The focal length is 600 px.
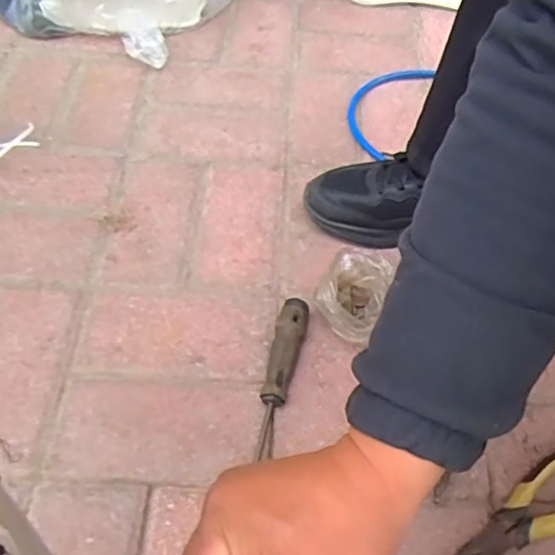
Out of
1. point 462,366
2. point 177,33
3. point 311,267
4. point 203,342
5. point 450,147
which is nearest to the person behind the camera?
point 462,366

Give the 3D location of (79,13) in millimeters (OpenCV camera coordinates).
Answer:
(-279, -374, 848)

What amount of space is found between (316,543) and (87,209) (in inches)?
21.08

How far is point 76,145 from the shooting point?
75.9cm

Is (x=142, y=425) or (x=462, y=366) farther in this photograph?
(x=142, y=425)

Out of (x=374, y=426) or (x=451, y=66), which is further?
(x=451, y=66)

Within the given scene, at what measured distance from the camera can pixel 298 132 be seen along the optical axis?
2.560ft

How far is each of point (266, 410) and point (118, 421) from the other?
5.31 inches

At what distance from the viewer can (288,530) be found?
27.3cm

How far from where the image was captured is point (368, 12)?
0.942 meters

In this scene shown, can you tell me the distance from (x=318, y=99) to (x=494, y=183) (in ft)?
1.896

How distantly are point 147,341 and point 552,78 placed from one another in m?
0.454

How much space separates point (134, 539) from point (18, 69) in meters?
0.652

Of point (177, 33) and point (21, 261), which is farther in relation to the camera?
point (177, 33)

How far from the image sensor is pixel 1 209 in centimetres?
69.0

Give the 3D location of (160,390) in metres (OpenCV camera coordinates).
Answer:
(-0.110, 0.107, 0.585)

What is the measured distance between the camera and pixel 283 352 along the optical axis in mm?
588

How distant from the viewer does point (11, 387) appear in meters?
0.582

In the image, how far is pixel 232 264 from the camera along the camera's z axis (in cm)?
66.7

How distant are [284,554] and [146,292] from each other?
41.2 centimetres

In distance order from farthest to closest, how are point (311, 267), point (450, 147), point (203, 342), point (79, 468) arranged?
point (311, 267) > point (203, 342) > point (79, 468) > point (450, 147)

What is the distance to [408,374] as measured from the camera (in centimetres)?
28.7

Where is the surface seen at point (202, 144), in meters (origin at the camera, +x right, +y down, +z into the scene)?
(-0.097, -0.172, 0.775)
